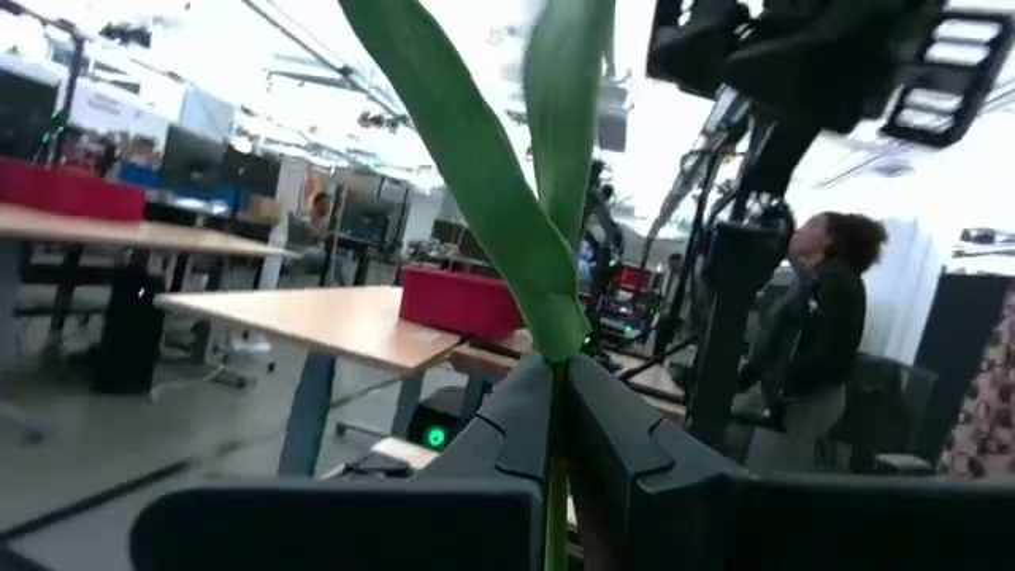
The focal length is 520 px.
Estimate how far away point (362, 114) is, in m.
5.16
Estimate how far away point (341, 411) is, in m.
3.08
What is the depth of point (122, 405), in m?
2.56
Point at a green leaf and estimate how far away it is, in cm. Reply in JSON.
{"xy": [397, 29], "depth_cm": 8.6}
